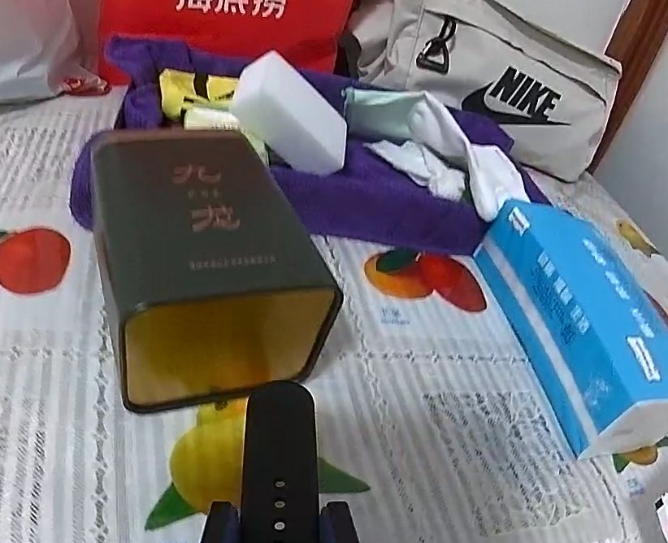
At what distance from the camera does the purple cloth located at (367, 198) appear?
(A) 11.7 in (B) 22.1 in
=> A
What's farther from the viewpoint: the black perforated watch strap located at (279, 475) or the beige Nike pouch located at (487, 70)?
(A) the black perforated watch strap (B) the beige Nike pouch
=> B
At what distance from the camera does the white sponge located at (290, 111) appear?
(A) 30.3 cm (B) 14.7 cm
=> A
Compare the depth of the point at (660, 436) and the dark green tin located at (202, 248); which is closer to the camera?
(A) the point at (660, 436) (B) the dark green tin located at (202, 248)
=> B
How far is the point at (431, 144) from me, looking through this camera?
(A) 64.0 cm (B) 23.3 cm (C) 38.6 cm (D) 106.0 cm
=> C
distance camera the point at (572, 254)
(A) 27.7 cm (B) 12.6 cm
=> A
